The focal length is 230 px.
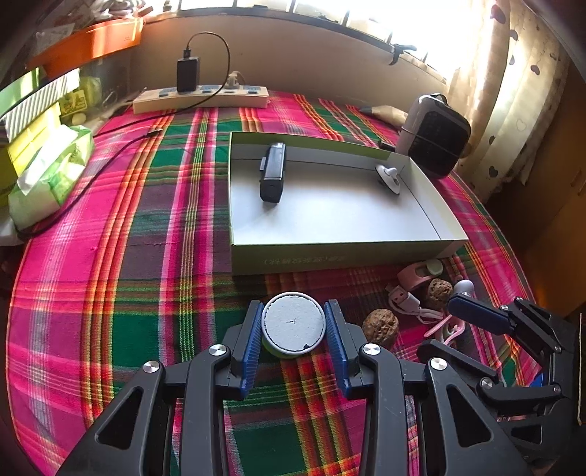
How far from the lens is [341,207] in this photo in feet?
0.70

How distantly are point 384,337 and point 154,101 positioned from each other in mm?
452

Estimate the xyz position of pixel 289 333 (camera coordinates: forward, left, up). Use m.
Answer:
(0.096, 0.002, -0.038)

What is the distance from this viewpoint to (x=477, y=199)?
36.6cm

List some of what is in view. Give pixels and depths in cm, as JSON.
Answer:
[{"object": "white knob", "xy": [390, 178], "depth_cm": 23.8}, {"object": "shallow box", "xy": [329, 253], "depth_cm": 14.8}, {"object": "power strip", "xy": [201, 98], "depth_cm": 29.6}, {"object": "small round tin", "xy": [293, 323], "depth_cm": 10.0}]

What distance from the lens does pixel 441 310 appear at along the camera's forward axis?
6.24 inches

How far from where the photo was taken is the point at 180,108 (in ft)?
0.98

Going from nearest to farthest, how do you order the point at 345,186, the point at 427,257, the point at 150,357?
the point at 150,357
the point at 427,257
the point at 345,186

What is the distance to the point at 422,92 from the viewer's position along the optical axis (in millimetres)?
489

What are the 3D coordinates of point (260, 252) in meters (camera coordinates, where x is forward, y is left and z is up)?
(0.132, 0.019, -0.002)

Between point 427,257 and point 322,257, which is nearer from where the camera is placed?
point 322,257

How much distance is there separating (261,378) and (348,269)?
105 millimetres

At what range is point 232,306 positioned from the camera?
13.8cm

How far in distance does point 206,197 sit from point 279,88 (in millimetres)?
462

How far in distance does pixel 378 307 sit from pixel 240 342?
117 mm

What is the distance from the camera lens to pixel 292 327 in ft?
0.32

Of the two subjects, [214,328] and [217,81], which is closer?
[214,328]

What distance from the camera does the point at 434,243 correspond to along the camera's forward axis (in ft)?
0.56
